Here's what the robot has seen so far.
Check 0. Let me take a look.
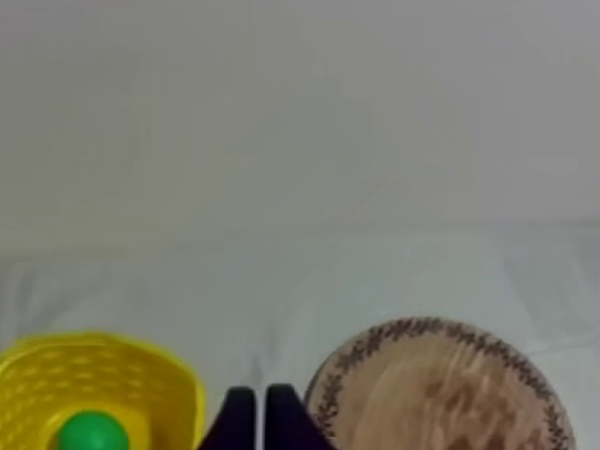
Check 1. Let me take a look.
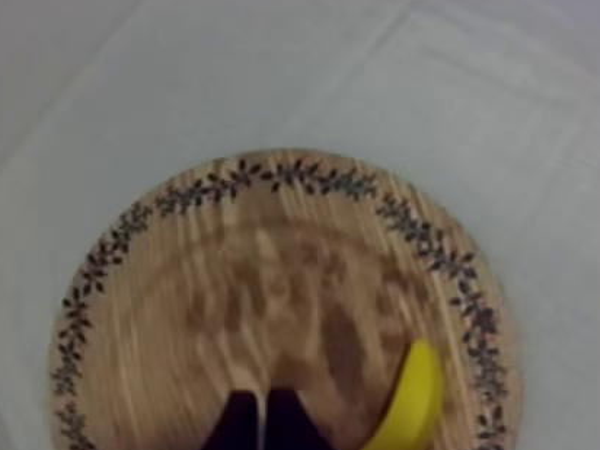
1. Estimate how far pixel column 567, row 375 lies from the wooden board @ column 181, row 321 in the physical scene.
approx. 26.0 cm
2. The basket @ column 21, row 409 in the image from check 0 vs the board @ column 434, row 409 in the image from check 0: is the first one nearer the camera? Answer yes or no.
yes
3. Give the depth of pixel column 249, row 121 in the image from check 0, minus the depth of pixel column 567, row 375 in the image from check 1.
26.0 cm
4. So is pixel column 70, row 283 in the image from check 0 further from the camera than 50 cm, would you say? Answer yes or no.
yes
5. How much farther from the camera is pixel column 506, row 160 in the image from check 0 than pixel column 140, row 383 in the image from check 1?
32.2 cm
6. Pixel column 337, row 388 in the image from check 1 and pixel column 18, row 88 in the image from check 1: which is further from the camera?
pixel column 18, row 88 in the image from check 1
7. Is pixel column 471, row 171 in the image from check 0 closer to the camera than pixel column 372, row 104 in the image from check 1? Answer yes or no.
no
